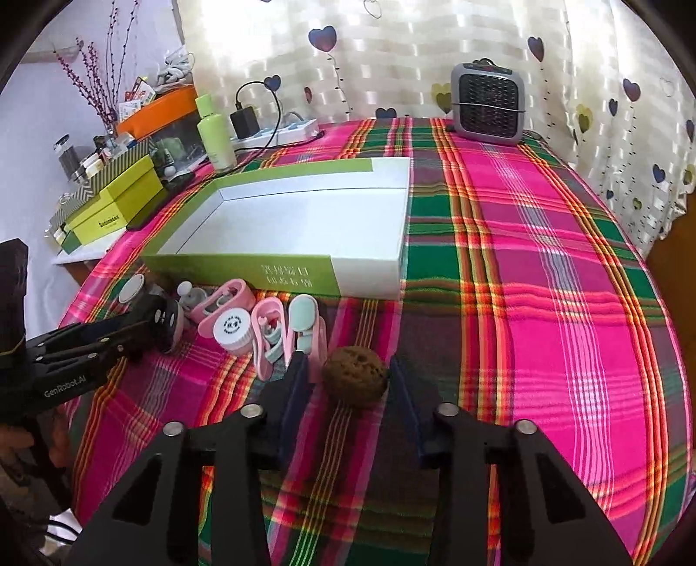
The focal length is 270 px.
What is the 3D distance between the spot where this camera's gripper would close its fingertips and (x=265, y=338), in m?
0.05

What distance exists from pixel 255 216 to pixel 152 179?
410 millimetres

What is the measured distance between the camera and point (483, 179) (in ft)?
0.83

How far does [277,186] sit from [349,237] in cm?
13.5

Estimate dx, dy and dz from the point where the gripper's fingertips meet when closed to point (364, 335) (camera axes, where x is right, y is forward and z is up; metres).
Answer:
(0.010, 0.024, 0.012)

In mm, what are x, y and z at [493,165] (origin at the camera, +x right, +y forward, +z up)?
(186, 276, 160)

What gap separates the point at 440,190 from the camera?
24.4cm

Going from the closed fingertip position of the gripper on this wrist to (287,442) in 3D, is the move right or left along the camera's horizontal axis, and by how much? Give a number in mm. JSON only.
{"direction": "left", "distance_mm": 19}

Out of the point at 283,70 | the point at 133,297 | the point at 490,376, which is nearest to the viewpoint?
the point at 490,376

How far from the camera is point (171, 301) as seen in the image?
16.5 cm

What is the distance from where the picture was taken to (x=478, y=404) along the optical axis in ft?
0.37

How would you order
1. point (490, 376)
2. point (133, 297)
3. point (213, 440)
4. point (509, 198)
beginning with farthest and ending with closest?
1. point (509, 198)
2. point (133, 297)
3. point (490, 376)
4. point (213, 440)

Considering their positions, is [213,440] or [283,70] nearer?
[213,440]

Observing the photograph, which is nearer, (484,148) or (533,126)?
(484,148)

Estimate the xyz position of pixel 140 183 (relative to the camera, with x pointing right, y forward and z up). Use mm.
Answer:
(-434, 406, 228)

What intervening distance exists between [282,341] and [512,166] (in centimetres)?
34.2

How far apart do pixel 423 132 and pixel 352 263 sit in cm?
37.4

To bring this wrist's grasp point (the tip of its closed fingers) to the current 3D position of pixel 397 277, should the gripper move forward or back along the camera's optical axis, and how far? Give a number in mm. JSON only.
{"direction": "forward", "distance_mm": 21}

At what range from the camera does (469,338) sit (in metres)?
0.14

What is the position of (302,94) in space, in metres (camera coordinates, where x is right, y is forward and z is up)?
(-0.103, 0.499, 0.464)

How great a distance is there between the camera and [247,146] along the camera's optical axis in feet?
1.52

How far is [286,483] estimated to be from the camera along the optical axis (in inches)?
4.04

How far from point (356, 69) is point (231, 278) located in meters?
0.53

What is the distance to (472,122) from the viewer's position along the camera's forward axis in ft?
1.04

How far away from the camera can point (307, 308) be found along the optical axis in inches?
5.77

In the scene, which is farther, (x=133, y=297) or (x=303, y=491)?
(x=133, y=297)

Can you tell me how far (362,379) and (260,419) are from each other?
45 millimetres
